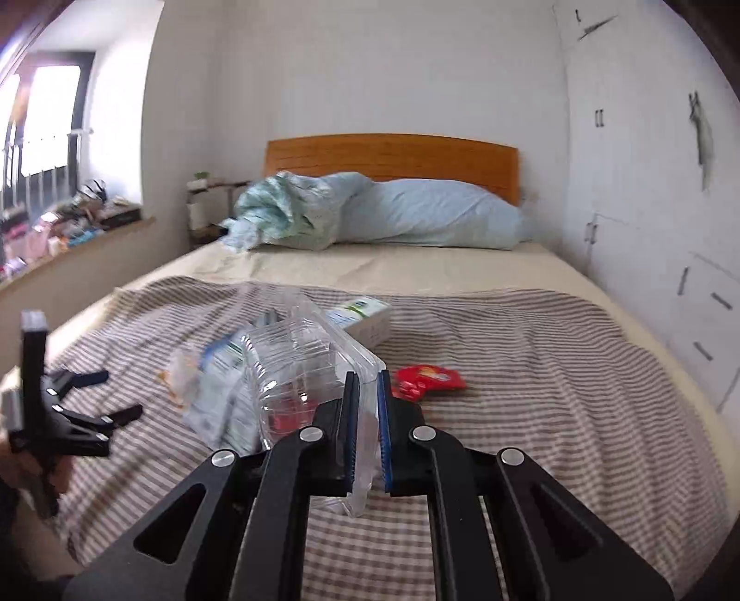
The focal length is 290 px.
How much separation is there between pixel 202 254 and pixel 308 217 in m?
0.516

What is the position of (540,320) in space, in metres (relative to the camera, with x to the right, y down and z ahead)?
(0.418, 0.033, 0.600)

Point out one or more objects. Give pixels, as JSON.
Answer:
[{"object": "clear plastic clamshell container", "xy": [301, 370]}, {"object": "cluttered windowsill", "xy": [69, 227]}]

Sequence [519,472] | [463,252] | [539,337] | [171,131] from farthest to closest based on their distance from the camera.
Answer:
[171,131] > [463,252] > [539,337] > [519,472]

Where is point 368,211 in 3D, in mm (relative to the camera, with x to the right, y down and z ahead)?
(4, -408, 1182)

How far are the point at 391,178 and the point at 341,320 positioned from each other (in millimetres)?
1480

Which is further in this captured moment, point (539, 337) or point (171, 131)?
point (171, 131)

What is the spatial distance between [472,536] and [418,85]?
211.0 cm

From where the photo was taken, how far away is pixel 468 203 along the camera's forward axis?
112.1 cm

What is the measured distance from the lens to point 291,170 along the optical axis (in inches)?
68.37

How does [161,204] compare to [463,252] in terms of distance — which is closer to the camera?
[463,252]

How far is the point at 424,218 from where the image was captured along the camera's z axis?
113.8 cm

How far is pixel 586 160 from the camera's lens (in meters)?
1.255

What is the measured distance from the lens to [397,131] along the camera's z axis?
162.9cm

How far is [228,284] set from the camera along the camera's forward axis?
2.569 feet

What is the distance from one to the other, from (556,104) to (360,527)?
7.933 feet

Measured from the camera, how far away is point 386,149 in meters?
1.629

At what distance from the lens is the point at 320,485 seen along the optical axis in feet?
0.205
